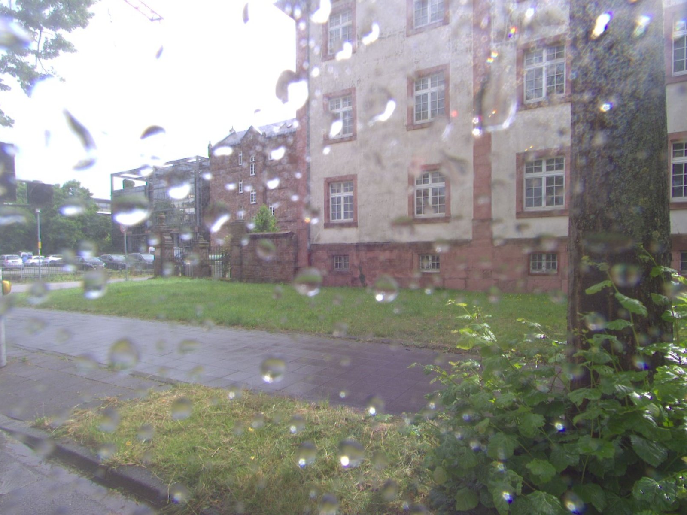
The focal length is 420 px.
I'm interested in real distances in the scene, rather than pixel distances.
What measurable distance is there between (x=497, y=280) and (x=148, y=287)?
12358mm

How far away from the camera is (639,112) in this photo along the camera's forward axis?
1907mm

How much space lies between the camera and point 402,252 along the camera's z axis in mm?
15723

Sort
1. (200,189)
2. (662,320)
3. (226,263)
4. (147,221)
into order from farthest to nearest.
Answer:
(147,221), (200,189), (226,263), (662,320)

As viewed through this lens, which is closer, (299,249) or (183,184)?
(299,249)

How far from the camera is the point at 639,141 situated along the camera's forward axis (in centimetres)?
189

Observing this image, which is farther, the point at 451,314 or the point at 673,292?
the point at 451,314

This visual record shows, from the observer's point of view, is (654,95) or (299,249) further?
(299,249)

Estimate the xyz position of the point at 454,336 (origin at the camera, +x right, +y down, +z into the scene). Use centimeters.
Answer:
(166, 114, 628)

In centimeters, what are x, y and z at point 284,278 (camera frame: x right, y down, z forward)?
(-259, 88, 1843)

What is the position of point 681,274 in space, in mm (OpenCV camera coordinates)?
(1438, 72, 1802)

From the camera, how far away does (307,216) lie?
59.3ft

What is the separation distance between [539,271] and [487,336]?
8234mm

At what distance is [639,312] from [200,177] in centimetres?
7264

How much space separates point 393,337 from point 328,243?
11081 millimetres

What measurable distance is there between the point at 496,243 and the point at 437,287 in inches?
96.8

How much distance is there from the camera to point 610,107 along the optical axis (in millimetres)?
1928

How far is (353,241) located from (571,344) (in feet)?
38.4

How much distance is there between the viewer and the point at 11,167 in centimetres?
564

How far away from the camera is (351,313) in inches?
342

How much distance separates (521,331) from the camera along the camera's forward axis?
6.39 meters

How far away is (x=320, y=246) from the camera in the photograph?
1770 cm

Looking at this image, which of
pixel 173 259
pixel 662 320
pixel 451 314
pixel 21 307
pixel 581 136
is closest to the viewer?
pixel 662 320
